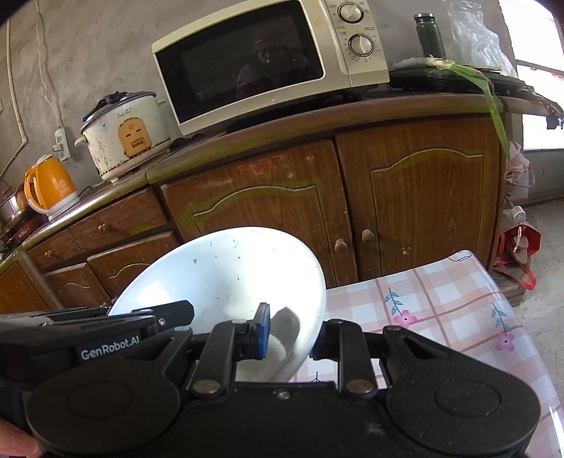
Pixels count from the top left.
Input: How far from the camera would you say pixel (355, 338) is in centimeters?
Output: 8.2 cm
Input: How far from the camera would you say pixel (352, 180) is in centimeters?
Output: 47.4 cm
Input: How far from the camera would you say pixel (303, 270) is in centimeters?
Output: 13.9 cm
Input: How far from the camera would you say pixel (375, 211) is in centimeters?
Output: 50.6 cm
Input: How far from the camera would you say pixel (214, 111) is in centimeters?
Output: 48.7 cm
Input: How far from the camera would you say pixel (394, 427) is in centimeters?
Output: 4.1 cm
